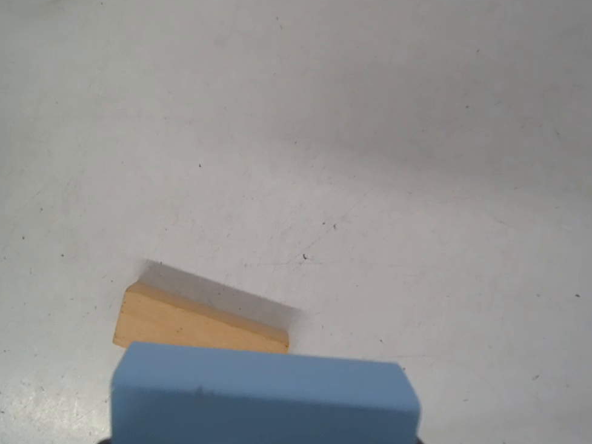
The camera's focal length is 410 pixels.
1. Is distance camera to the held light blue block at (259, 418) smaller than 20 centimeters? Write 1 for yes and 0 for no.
1
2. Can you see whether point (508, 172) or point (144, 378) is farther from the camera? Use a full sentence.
Comparing point (144, 378) and point (508, 172), the more distant object is point (508, 172).
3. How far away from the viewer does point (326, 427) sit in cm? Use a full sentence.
Along the camera's viewing axis, point (326, 427) is 8.0 centimeters out.
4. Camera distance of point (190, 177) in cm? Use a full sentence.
The range from the camera to point (190, 177) is 18.2 centimeters.
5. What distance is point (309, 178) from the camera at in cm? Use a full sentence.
Along the camera's viewing axis, point (309, 178) is 18.5 centimeters out.
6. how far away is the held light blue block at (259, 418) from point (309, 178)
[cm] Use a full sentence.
The 3D distance between point (309, 178) and the held light blue block at (259, 418) comes to 12.0 centimeters.
